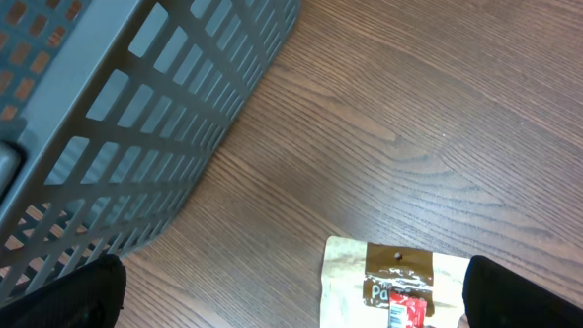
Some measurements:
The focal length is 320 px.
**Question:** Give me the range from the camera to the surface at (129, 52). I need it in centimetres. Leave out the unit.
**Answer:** 13.9

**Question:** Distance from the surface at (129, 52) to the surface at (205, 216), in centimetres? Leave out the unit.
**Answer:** 27.0

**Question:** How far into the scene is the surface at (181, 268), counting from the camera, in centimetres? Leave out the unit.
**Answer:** 38.2

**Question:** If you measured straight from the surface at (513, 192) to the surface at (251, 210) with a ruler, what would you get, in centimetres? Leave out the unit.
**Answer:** 28.8

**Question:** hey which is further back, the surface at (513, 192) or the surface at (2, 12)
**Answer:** surface at (513, 192)

